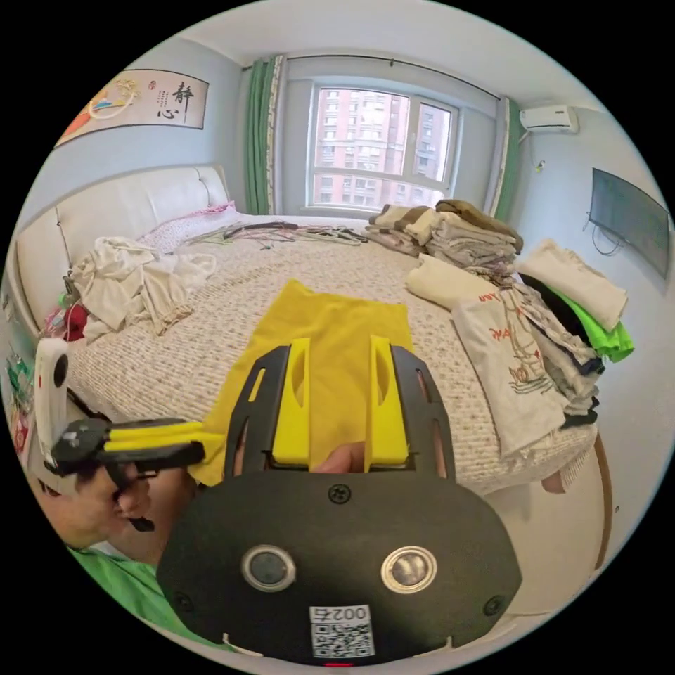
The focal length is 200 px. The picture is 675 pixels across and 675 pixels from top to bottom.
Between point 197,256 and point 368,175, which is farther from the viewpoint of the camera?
point 368,175

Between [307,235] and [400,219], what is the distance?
1.801 ft

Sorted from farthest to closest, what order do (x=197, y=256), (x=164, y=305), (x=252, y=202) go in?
1. (x=252, y=202)
2. (x=197, y=256)
3. (x=164, y=305)

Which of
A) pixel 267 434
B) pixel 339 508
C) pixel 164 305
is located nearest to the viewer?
pixel 339 508

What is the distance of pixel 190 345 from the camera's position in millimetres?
371

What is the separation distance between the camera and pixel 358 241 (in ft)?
3.30

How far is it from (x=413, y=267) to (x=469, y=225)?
0.31 m

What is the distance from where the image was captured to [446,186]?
202.5cm

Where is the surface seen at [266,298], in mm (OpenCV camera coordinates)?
(-209, -125, 528)

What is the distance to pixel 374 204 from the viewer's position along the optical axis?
92.60 inches

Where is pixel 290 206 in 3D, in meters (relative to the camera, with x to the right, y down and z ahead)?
(-0.662, -1.832, 2.243)

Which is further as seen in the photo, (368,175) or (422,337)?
(368,175)

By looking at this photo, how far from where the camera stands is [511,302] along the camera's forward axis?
0.37m

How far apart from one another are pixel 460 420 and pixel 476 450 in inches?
2.33

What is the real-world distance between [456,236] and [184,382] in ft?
3.27

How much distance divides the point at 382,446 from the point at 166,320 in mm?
594

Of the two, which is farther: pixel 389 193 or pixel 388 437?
pixel 389 193

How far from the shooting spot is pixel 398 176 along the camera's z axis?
204.2cm

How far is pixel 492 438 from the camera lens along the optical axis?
0.25 m

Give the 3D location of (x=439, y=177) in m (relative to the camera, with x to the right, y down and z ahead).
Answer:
(1.395, -2.302, 1.965)

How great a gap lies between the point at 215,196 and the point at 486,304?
7.551 feet

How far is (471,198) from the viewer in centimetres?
192.3

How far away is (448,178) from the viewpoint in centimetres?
193.0
